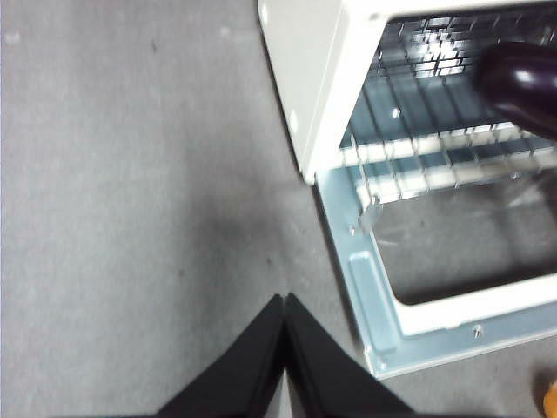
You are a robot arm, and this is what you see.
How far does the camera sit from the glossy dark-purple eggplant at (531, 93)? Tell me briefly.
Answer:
The depth is 0.283 m.
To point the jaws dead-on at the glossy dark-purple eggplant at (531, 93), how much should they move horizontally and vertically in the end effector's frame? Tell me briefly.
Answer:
0.174 m to the right and 0.049 m up.
